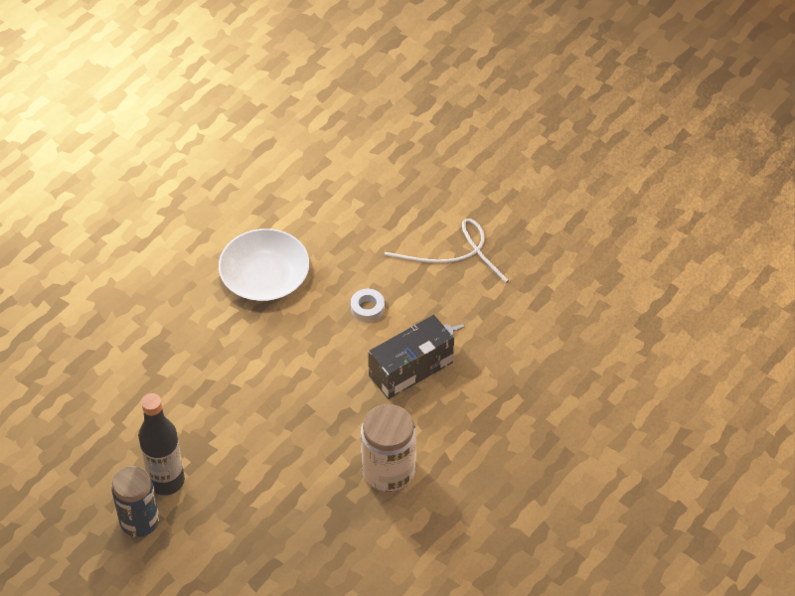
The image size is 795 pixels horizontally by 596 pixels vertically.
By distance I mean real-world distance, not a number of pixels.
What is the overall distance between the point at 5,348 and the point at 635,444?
108.4 centimetres

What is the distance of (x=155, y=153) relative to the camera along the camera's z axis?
3464mm

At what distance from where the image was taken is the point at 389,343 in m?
3.114

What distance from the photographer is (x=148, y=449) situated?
291.7 cm

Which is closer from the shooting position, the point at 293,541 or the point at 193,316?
the point at 293,541

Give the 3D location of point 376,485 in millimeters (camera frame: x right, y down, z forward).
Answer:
(-35, 303, 3016)

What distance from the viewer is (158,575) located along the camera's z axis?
2938mm

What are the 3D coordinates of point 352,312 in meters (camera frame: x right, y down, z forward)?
(-0.079, 0.025, 3.237)

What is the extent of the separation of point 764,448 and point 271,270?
0.906 meters

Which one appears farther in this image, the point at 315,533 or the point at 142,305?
the point at 142,305

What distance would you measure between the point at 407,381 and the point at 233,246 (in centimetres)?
42.1

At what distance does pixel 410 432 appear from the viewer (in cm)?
293.5

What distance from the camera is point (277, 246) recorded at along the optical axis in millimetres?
3316

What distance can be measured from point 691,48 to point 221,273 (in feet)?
3.449

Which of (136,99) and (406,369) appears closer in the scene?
(406,369)

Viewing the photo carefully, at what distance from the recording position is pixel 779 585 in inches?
115.21

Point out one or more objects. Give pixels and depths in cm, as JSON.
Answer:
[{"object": "bowl", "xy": [263, 264], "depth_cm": 330.2}]

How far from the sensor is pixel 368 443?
9.654 ft
